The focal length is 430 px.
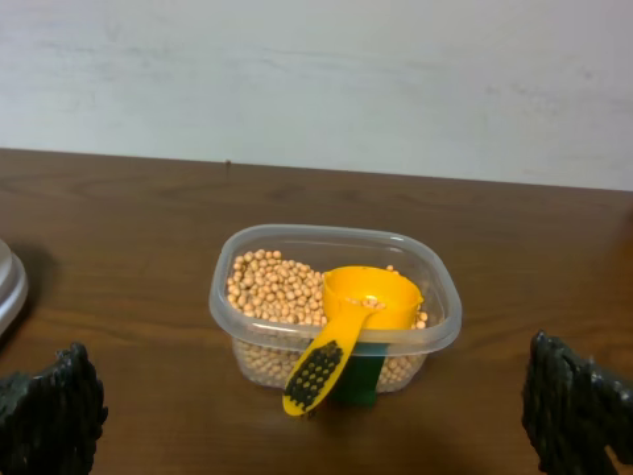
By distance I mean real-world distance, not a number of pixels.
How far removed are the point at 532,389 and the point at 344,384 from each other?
193 mm

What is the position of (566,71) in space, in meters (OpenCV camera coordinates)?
(0.332, -0.220, 0.576)

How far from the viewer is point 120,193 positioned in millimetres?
498

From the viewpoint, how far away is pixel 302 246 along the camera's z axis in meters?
0.328

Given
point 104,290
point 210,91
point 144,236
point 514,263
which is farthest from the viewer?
point 210,91

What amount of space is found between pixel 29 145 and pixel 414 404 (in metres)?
0.587

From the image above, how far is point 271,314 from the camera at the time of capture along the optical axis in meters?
0.267

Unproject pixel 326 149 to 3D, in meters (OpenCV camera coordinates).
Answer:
(0.013, -0.124, 0.604)

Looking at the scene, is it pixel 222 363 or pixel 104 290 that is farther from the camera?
pixel 104 290

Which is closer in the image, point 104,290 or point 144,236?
point 104,290

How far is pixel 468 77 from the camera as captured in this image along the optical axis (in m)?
0.569

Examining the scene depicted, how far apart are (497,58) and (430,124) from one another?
115 mm

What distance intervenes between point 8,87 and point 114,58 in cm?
14.5

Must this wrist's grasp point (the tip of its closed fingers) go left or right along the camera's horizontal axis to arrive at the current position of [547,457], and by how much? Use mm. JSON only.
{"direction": "right", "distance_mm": 48}

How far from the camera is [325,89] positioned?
56.2cm

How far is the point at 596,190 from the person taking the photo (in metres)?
0.662

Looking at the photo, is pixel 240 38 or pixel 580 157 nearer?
pixel 240 38

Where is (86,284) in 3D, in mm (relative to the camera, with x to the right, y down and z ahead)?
(-196, 40, 356)

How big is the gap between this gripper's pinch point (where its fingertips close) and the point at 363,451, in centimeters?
19.0

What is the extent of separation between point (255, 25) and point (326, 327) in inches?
16.71

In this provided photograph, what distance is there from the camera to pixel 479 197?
23.37 inches

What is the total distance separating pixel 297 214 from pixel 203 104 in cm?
20.4

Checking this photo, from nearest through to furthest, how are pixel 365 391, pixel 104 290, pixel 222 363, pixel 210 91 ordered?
pixel 365 391 → pixel 222 363 → pixel 104 290 → pixel 210 91

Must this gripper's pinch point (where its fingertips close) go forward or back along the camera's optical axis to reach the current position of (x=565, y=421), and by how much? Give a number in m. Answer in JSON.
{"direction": "back", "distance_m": 0.018}

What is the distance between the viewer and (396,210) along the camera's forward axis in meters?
0.537

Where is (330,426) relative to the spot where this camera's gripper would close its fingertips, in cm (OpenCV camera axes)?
(1.2, 8.4, 17.4)

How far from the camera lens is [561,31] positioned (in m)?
0.549
